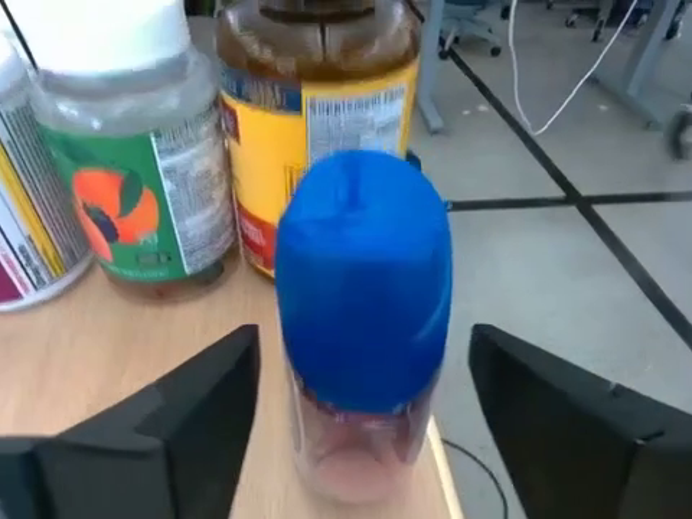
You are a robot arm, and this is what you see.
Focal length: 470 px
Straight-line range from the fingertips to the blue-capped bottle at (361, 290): 3 cm.
